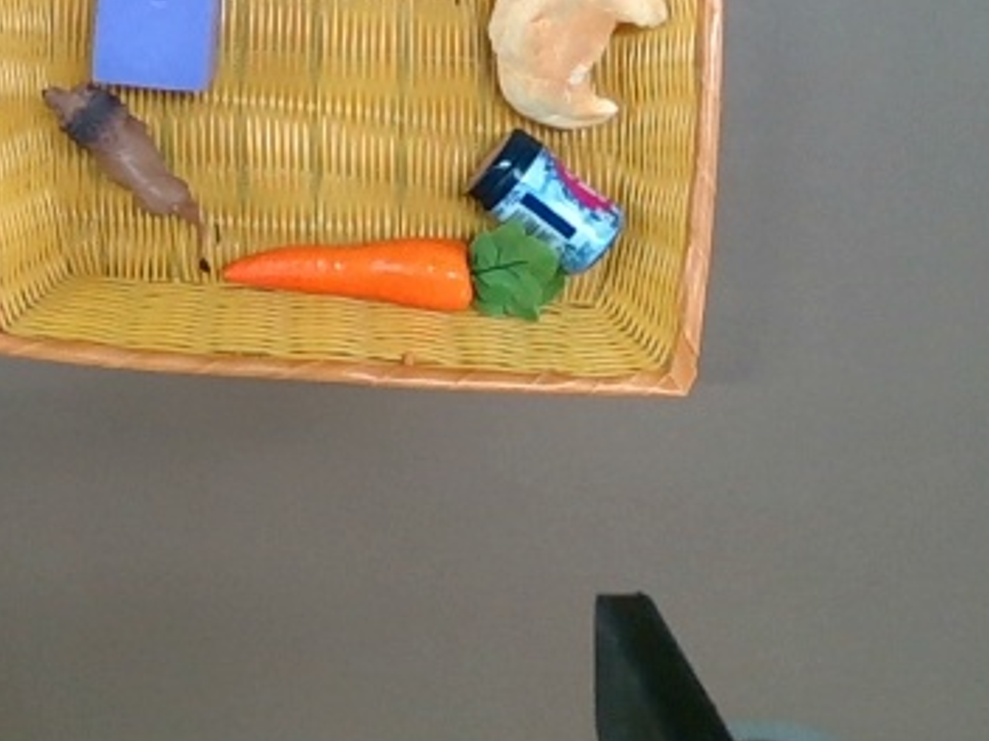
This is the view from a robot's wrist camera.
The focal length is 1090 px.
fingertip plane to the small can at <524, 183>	42.7 centimetres
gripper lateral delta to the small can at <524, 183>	Right by 10.7 centimetres
